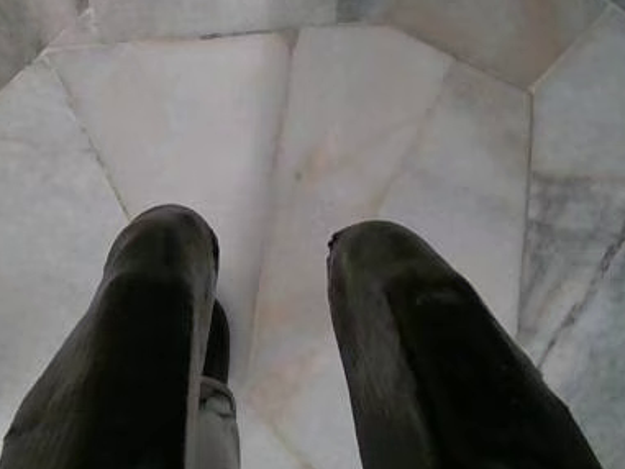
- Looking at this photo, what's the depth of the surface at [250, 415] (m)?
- It's about 0.650 metres away.
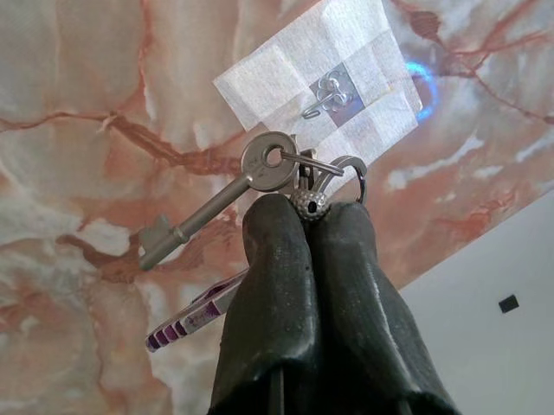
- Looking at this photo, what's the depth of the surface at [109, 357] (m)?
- It's about 0.266 metres away.
